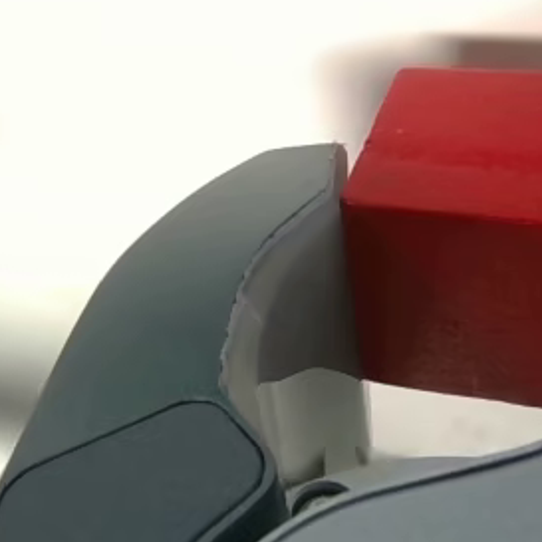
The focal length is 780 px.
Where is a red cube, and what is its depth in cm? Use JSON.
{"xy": [497, 233], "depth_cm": 10.5}
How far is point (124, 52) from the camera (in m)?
0.181
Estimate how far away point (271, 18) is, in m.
0.165
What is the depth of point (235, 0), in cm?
16.4
